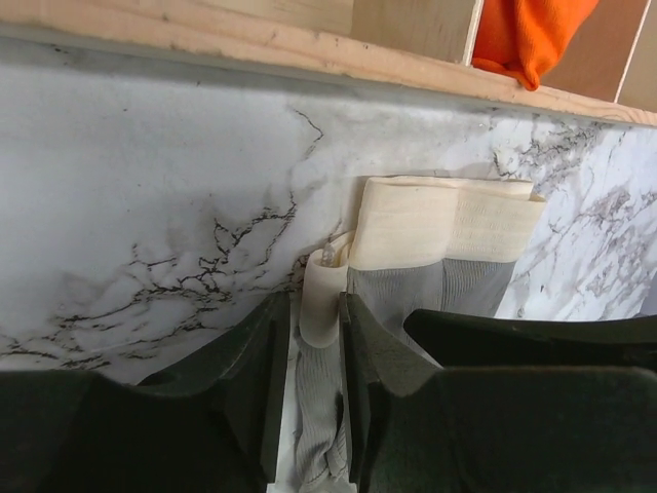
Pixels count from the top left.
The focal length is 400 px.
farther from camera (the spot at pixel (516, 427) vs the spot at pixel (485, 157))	spot at pixel (485, 157)
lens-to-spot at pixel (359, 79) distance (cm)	8
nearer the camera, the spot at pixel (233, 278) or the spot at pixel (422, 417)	spot at pixel (422, 417)
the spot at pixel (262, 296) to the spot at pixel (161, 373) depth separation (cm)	7
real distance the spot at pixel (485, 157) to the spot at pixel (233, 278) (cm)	15
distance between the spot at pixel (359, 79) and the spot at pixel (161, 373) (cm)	7
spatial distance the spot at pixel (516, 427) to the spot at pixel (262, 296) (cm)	12
